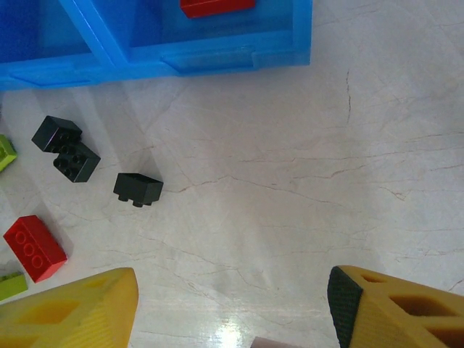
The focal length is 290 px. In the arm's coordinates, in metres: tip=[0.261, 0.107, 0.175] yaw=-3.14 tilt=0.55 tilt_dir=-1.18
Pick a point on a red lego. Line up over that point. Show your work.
Red lego: pixel (30, 238)
Where the gripper would land: (274, 222)
Gap right in the picture ≈ -0.252 m
Gap up in the picture ≈ -0.021 m
Picture right, in the arm's axes = (cos(yaw), sin(yaw)) = (cos(-3.14), sin(-3.14)) = (-1.000, -0.002)
Picture up, in the arm's axes = (-sin(yaw), cos(yaw)) = (0.002, -1.000)
Move = gap right × picture right + gap up × picture up = -0.252 × (-1.000, -0.002) + (-0.021) × (0.002, -1.000) = (0.252, 0.022) m
New position = tip + move = (0.261, 0.107) + (0.252, 0.022) = (0.513, 0.129) m
Length of the move = √(0.252² + 0.022²) = 0.253 m
Lined up before moving (within 0.02 m)? 0.253 ≥ 0.02, so no
